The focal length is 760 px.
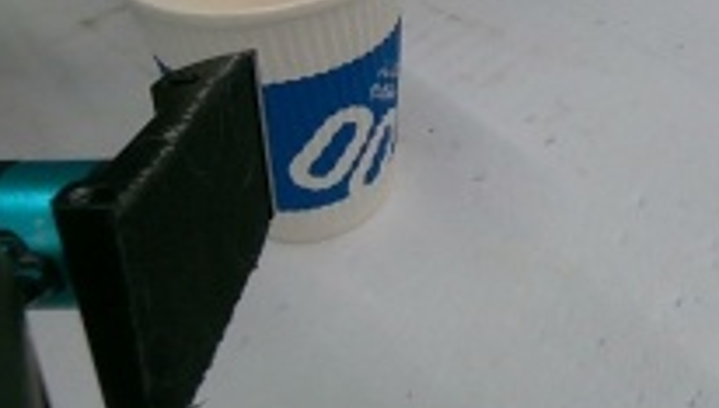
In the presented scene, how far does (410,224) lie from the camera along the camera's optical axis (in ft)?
0.823

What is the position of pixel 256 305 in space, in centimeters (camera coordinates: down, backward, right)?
(2.9, -23.5, -2.9)

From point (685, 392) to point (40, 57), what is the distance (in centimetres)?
29.2

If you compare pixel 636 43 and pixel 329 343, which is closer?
pixel 329 343

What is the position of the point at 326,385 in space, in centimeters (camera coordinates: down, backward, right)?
(4.8, -21.2, -0.8)

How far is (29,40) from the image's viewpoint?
35.8cm

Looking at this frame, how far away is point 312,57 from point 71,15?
0.217m

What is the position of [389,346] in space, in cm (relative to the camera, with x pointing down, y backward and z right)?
(4.0, -21.9, 0.9)

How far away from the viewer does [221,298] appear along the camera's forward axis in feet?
0.324

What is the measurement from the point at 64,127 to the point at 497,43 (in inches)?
6.93

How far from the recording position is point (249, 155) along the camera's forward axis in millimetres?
108

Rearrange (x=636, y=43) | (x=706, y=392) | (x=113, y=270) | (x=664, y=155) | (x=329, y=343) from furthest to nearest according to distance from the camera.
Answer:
(x=636, y=43)
(x=664, y=155)
(x=329, y=343)
(x=706, y=392)
(x=113, y=270)

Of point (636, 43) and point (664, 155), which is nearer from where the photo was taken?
point (664, 155)

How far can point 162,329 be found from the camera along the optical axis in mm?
84

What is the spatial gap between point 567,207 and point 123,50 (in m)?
0.208

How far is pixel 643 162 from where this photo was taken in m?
0.258

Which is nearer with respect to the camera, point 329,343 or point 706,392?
point 706,392

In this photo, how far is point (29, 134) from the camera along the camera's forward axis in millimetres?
307

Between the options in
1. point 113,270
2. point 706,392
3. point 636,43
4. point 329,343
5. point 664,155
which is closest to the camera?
point 113,270

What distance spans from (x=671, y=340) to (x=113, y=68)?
24.9 centimetres

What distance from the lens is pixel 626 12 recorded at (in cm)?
32.9

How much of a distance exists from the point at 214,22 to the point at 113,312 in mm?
122

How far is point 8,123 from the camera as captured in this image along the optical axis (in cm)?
31.4
